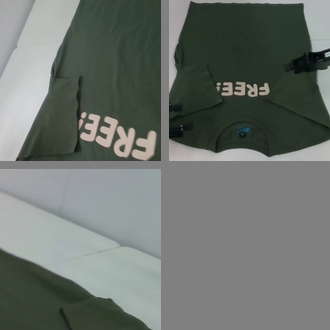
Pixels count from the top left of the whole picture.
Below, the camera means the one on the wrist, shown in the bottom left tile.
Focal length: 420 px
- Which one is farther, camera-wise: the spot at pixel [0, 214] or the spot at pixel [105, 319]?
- The spot at pixel [0, 214].
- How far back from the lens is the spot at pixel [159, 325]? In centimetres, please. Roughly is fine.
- 61 cm.
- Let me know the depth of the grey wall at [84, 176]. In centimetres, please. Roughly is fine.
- 102 cm.
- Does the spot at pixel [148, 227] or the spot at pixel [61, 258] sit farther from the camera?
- The spot at pixel [148, 227].
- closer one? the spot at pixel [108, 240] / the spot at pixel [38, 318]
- The spot at pixel [38, 318].
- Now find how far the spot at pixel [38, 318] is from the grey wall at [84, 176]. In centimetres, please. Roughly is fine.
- 56 cm.
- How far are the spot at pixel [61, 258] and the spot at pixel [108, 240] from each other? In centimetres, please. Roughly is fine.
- 23 cm.
